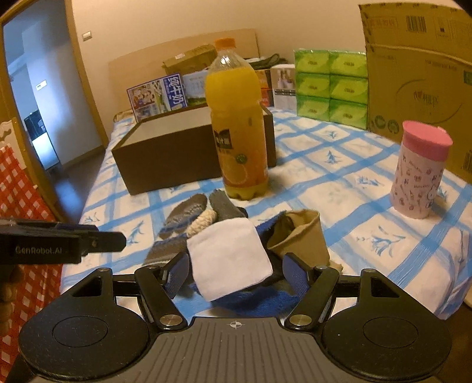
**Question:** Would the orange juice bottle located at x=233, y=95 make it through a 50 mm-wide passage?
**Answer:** no

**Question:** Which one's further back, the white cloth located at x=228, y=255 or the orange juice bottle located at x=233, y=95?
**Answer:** The orange juice bottle.

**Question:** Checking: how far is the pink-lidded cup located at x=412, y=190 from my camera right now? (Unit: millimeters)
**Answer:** Estimated at 258 mm.

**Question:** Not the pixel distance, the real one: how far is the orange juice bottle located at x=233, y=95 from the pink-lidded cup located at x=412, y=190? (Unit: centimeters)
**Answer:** It's about 30.8 cm.

